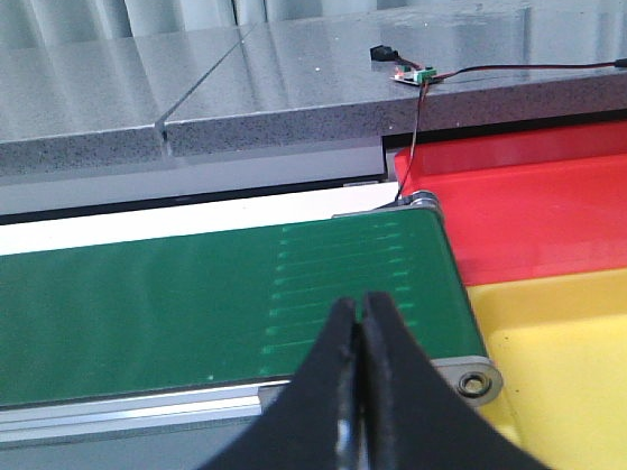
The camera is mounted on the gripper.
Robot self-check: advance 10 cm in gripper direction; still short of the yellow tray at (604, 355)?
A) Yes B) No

A

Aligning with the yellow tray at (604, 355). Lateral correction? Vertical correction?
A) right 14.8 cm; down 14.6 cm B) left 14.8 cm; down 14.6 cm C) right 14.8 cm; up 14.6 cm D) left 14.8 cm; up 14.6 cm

A

